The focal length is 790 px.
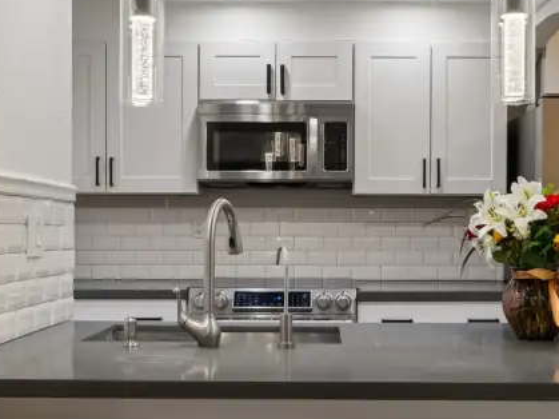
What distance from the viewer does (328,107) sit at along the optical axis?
160 inches

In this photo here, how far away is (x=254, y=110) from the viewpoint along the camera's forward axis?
160 inches

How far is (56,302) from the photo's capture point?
242cm

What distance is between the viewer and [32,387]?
60.2 inches

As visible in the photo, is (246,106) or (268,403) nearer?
(268,403)

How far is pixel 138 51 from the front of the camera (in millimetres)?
2248

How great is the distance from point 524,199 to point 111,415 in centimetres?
114

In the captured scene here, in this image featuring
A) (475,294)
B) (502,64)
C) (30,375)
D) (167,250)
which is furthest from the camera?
(167,250)

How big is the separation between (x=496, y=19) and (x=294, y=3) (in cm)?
230

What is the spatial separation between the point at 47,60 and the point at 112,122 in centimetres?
191

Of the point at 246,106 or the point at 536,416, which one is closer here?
the point at 536,416

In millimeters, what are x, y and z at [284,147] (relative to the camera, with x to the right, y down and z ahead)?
(28, -319, 4057)

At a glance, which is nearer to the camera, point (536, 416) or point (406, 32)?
point (536, 416)

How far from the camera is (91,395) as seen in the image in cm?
153

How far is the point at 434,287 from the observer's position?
13.1 feet

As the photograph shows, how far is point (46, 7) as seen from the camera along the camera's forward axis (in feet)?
7.56

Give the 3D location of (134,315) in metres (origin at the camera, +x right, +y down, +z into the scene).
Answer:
(-0.71, 0.52, 3.89)

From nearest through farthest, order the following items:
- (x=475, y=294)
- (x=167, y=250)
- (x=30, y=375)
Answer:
1. (x=30, y=375)
2. (x=475, y=294)
3. (x=167, y=250)

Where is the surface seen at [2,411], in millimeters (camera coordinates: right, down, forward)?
(-621, 454, 1794)

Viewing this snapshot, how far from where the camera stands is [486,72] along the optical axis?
415cm

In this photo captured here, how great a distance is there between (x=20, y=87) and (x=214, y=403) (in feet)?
3.27

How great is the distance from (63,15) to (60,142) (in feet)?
1.27

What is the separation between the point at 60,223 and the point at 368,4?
7.98 feet
